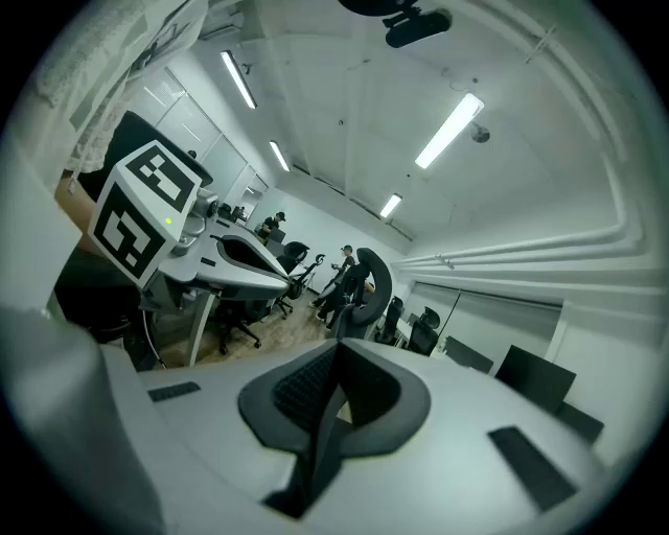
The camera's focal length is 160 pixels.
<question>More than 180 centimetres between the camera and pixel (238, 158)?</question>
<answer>yes</answer>
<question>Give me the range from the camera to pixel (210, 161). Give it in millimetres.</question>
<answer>approx. 2479 millimetres</answer>
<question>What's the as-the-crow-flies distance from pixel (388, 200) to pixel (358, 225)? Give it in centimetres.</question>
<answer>approx. 124.6 centimetres</answer>
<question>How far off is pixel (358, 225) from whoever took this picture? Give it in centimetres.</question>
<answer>approx. 488.8 centimetres</answer>
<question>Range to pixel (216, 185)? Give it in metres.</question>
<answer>approx. 3.001 metres</answer>
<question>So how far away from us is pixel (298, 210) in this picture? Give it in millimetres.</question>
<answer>approx. 4902 millimetres</answer>
